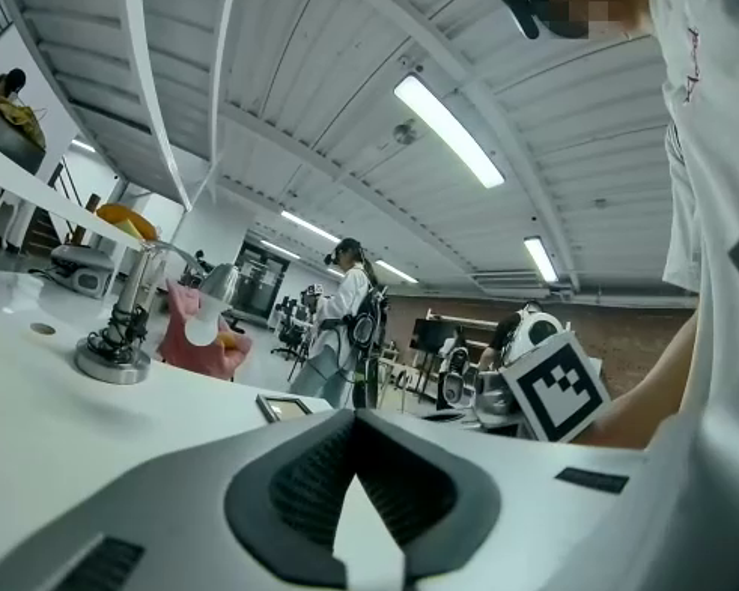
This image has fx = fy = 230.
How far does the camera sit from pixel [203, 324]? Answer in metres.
~0.268 metres
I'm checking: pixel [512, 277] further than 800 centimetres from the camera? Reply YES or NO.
NO
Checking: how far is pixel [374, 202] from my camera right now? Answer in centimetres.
~292.9 centimetres
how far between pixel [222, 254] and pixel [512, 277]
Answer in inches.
~229.9 inches
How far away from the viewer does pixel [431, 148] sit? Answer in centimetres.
~197.1 centimetres
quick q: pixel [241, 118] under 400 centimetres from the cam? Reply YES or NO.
YES
